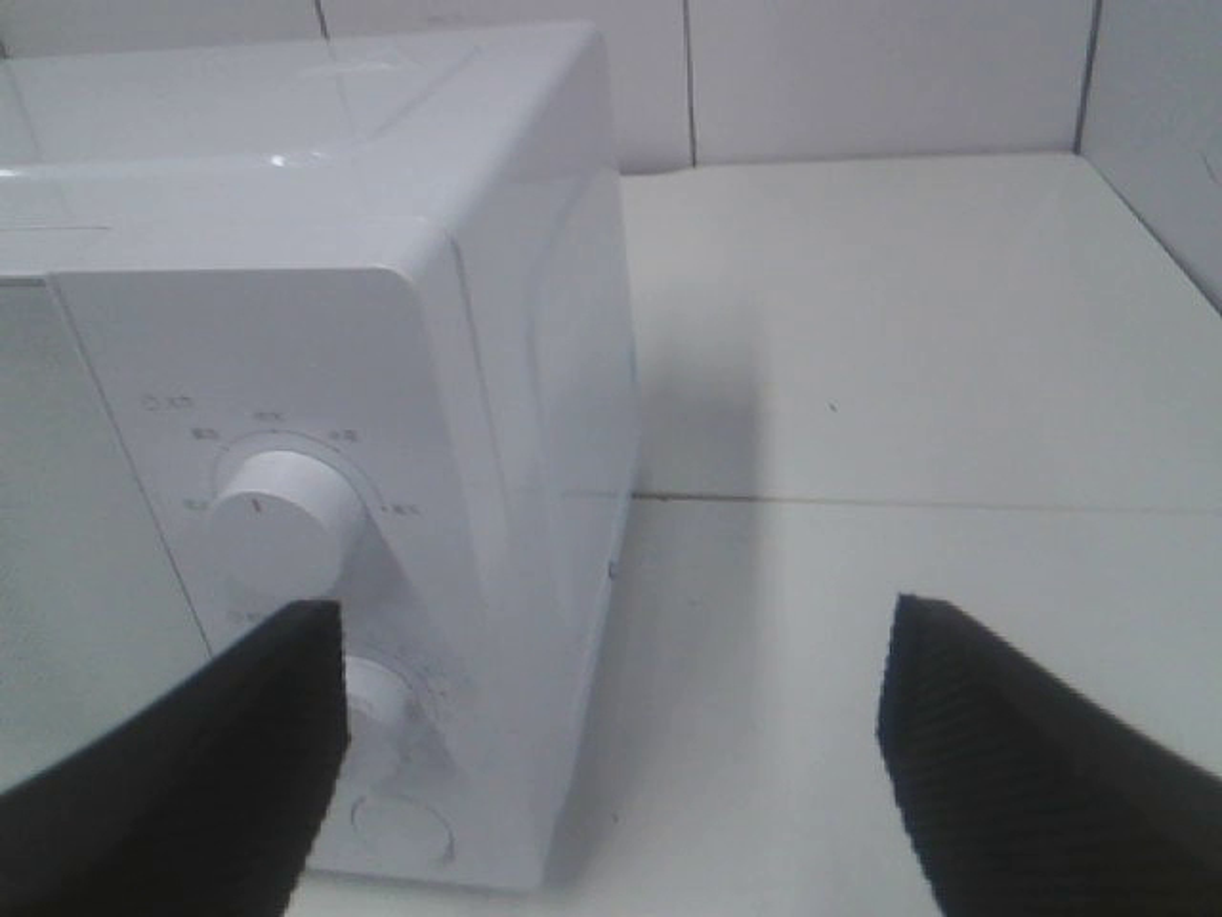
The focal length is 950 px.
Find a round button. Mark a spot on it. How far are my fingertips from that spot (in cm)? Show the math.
Where the fingertips would meet: at (613, 669), depth ≈ 12.0 cm
Round button: at (287, 520), depth ≈ 24.5 cm
Forward = object depth − fingertip depth = 24.5 − 12.0 = 12.5 cm
Right of the fingertips ≈ -8.3 cm
Down from the fingertips ≈ -0.6 cm
Straight-line distance = √(forward² + right² + down²) = √(12.5² + (-8.3)² + (-0.6)²) = 15.0 cm
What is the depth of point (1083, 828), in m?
0.077
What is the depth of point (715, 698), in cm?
43.2
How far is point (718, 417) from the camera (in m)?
0.623
